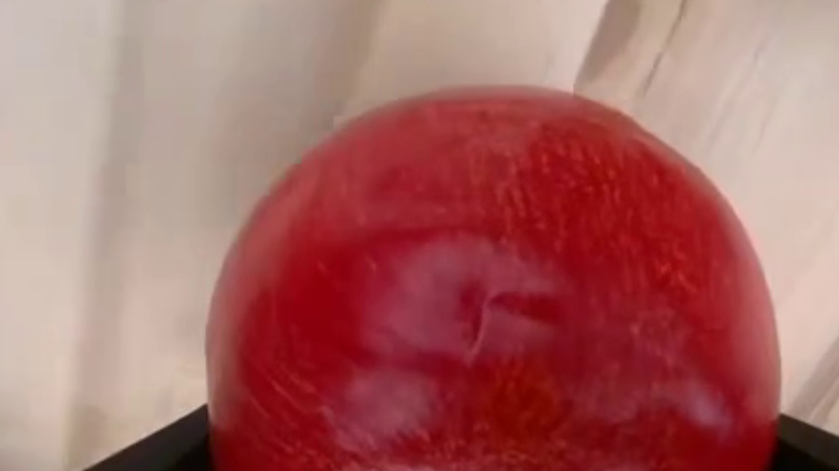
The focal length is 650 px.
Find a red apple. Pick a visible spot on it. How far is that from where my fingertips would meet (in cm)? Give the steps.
Where the fingertips would meet: pixel (485, 412), depth: about 10.9 cm
Red apple: pixel (494, 358), depth: about 6.7 cm
Forward = object depth - fingertip depth = 6.7 - 10.9 = -4.2 cm
Right of the fingertips: about -0.3 cm
Down from the fingertips: about -1.3 cm
Total distance = sqrt(forward^2 + right^2 + down^2) = sqrt((-4.2)^2 + (-0.3)^2 + (-1.3)^2) = 4.4 cm
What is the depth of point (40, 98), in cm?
13.4
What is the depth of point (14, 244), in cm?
14.7
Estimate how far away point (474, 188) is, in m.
0.07
